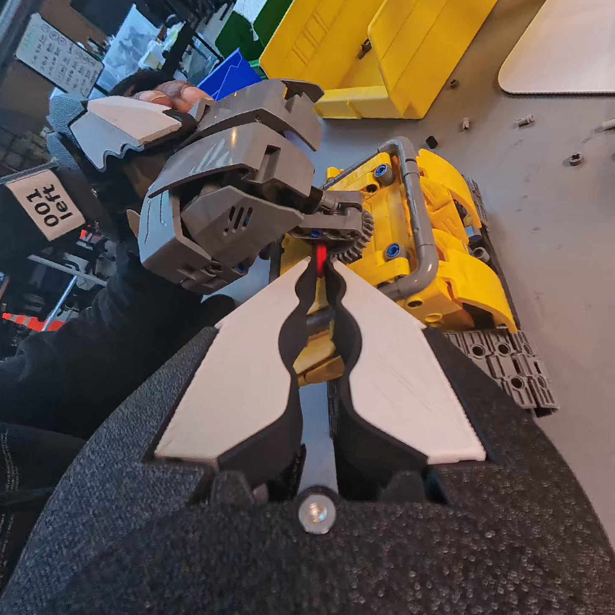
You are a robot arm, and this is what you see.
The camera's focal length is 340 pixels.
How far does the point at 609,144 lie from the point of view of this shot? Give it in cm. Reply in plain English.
I'd say 19.4 cm.
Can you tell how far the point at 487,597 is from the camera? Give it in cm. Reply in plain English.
It's 4.4 cm away.
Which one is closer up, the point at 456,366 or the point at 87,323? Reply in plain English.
Should be the point at 456,366.
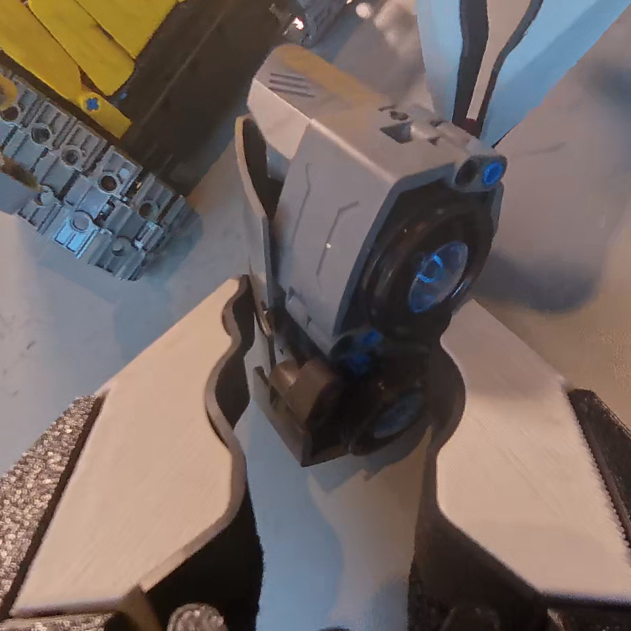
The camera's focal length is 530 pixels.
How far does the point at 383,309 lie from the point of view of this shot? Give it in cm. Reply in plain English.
I'd say 9.6 cm.
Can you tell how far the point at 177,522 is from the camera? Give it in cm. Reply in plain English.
It's 7.1 cm away.
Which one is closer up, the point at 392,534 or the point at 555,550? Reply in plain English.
Should be the point at 555,550.
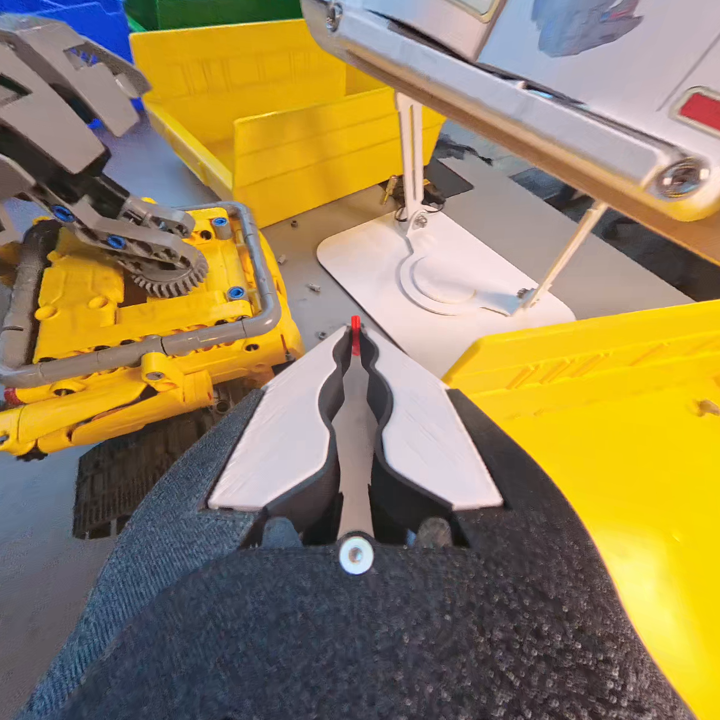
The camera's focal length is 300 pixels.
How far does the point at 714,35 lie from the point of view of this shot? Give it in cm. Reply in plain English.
I'd say 9.4 cm.
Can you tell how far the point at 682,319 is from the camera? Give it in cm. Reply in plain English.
It's 16.3 cm away.
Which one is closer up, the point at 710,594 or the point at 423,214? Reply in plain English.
Should be the point at 710,594.
